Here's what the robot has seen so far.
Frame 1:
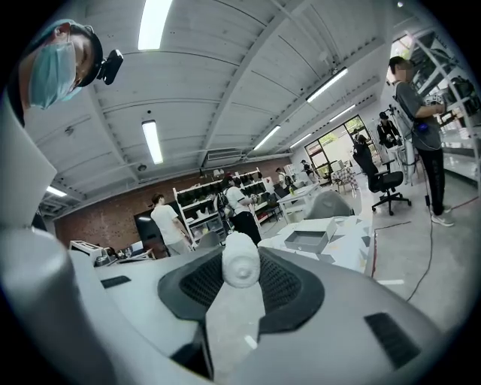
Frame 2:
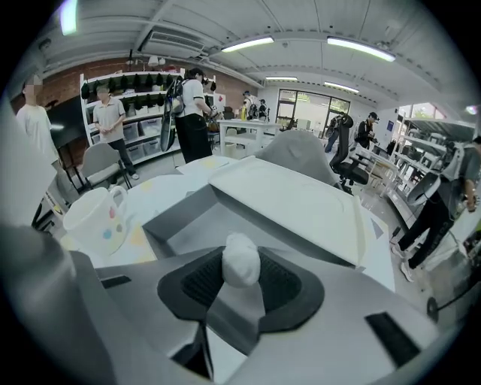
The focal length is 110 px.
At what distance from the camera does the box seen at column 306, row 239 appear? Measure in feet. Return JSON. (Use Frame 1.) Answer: {"estimate_ft": 2.2}
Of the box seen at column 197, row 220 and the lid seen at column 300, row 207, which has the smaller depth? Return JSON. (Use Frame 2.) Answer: {"estimate": "lid"}
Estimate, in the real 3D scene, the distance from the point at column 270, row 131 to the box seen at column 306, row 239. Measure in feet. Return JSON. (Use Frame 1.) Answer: {"estimate_ft": 10.6}
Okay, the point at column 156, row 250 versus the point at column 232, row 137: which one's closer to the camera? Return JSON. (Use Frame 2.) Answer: {"estimate": "point at column 156, row 250"}
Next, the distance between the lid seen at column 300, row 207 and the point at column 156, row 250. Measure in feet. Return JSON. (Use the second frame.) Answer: {"estimate_ft": 0.7}
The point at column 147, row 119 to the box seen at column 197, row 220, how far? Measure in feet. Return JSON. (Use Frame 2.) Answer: {"estimate_ft": 9.2}
